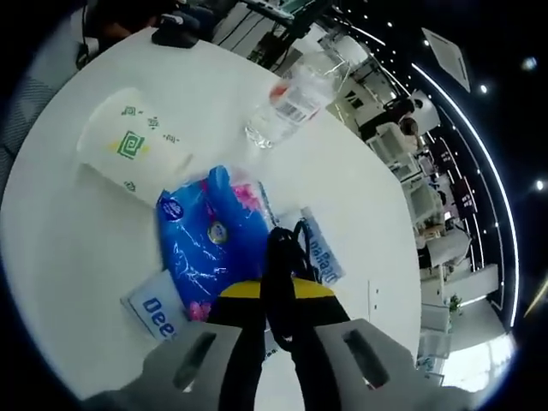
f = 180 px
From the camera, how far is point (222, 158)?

7.6 inches, roughly.

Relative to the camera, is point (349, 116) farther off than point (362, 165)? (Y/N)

Y

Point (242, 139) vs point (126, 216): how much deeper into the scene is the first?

Depth difference is 4.4 inches.

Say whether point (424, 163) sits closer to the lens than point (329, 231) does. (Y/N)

N

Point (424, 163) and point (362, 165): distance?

About 126.1 inches, straight-line.

